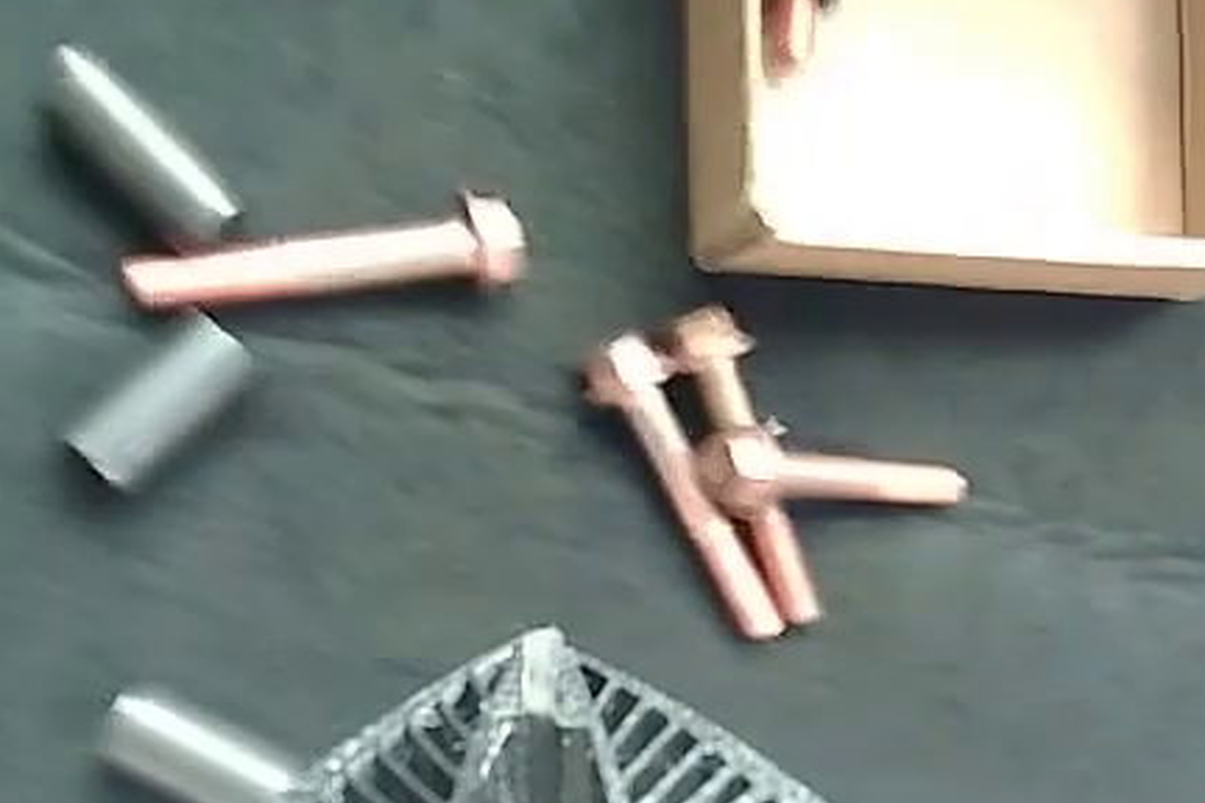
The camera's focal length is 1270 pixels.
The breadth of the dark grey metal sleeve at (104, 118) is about 1.4 cm.
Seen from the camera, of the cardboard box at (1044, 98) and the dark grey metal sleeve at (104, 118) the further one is the cardboard box.
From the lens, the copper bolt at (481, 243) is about 24.6 cm away.
